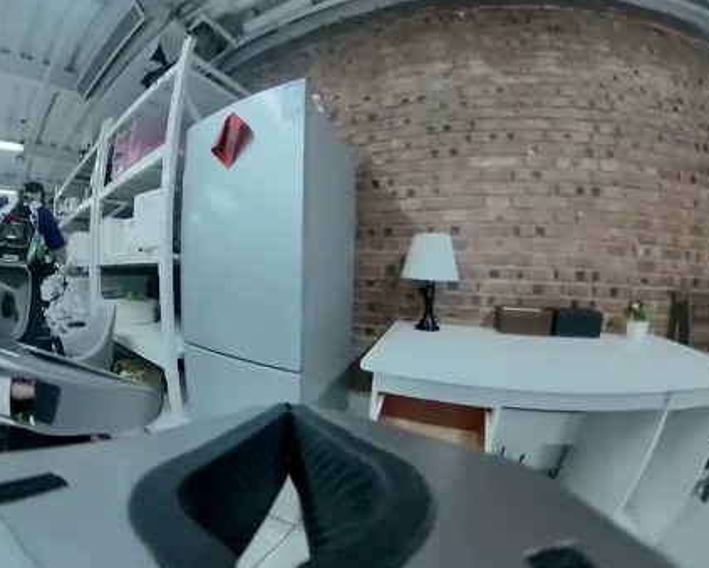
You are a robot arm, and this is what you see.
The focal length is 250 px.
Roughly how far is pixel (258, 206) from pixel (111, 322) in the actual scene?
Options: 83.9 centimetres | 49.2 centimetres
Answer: 83.9 centimetres
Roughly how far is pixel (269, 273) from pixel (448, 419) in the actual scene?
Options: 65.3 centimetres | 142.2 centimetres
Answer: 65.3 centimetres
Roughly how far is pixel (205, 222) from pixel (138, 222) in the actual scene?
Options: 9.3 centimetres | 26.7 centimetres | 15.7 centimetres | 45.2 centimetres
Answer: 45.2 centimetres
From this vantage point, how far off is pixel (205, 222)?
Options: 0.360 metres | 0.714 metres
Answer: 0.714 metres
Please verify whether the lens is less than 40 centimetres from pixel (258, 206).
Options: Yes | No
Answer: No
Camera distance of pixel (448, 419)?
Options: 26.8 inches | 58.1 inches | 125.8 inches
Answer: 26.8 inches
